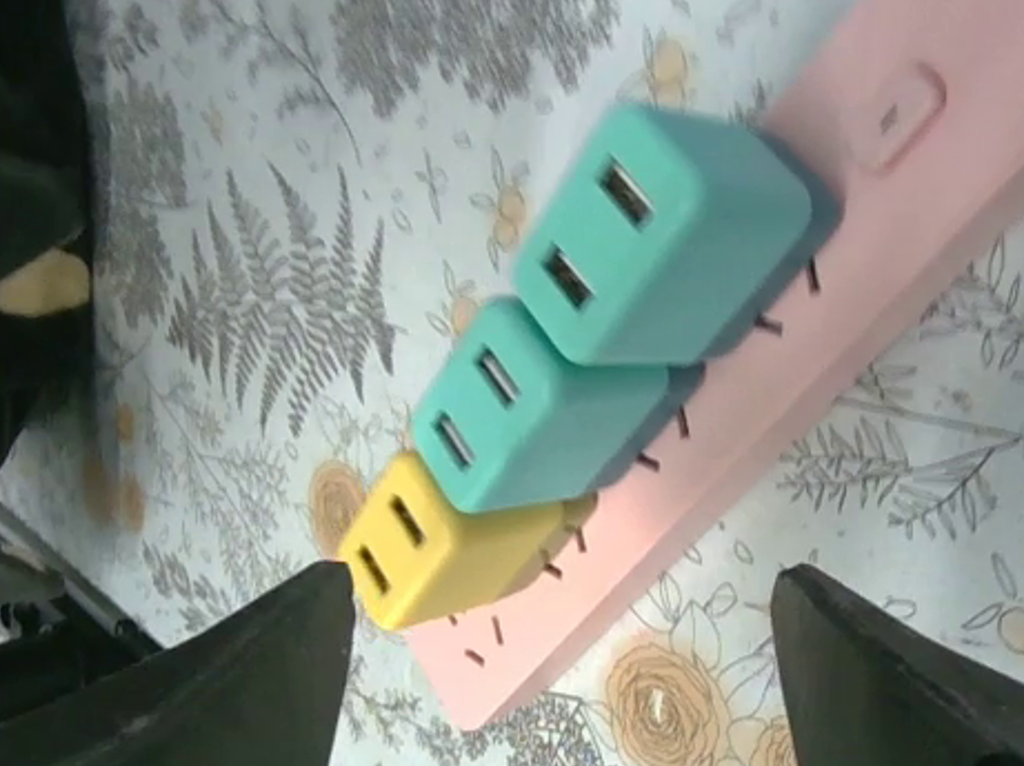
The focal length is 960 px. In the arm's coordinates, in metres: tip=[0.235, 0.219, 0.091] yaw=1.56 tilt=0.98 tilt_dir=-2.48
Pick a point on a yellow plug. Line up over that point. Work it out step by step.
Yellow plug: pixel (436, 558)
Where the gripper would land: (841, 499)
Error right in the image ≈ -0.051 m
Error up in the image ≈ -0.008 m
Image right, in the arm's axes = (cos(yaw), sin(yaw)) = (cos(1.56), sin(1.56)) = (0.011, 1.000)
Image up, in the arm's axes = (-sin(yaw), cos(yaw)) = (-1.000, 0.011)
Move = error right × image right + error up × image up = -0.051 × (0.011, 1.000) + (-0.008) × (-1.000, 0.011) = (0.007, -0.051) m
New position = tip + move = (0.235, 0.219) + (0.007, -0.051) = (0.242, 0.168) m
Distance to move = √(0.007² + (-0.051)²) = 0.051 m
Lined up before the move (within 0.02 m)? 0.051 ≥ 0.02, so no
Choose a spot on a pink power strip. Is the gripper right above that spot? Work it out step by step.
Pink power strip: pixel (1005, 41)
Where the gripper would land: (841, 499)
Error right in the image ≈ 0.040 m
Error up in the image ≈ 0.085 m
Image right, in the arm's axes = (cos(yaw), sin(yaw)) = (cos(1.56), sin(1.56)) = (0.011, 1.000)
Image up, in the arm's axes = (-sin(yaw), cos(yaw)) = (-1.000, 0.011)
Move = error right × image right + error up × image up = 0.040 × (0.011, 1.000) + 0.085 × (-1.000, 0.011) = (-0.085, 0.041) m
New position = tip + move = (0.235, 0.219) + (-0.085, 0.041) = (0.150, 0.260) m
Distance to move = √((-0.085)² + 0.041²) = 0.094 m
Lined up (within 0.02 m)? 0.094 ≥ 0.02, so no
